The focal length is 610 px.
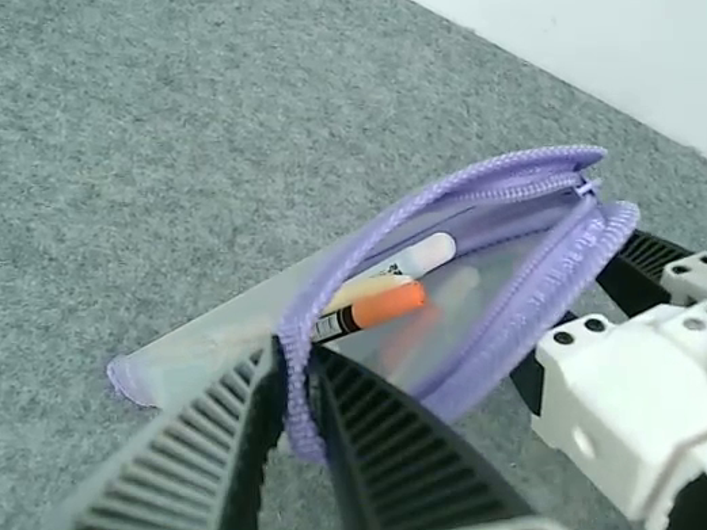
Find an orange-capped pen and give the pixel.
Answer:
(371, 311)

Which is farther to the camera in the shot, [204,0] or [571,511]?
[204,0]

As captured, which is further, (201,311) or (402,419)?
(201,311)

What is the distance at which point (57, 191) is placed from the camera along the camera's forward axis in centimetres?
31.9

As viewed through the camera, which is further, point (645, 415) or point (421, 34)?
point (421, 34)

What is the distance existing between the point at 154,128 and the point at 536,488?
0.973 ft

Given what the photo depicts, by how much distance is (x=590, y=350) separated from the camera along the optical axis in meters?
0.172

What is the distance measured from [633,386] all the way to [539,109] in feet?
1.152

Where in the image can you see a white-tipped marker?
[425, 254]

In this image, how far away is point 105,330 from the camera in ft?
0.979

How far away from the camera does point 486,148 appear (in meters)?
0.435

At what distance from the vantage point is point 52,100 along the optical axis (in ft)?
1.115

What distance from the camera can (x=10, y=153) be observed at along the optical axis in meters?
0.319

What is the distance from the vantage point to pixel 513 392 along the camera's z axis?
0.363 meters

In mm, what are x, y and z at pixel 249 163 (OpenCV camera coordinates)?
(-63, -61, 365)

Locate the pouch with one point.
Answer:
(479, 197)

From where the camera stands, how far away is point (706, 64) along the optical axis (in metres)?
0.453

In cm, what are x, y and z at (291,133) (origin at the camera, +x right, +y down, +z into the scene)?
(-4.0, -8.3, 38.5)

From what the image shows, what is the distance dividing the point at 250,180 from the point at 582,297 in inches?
8.95
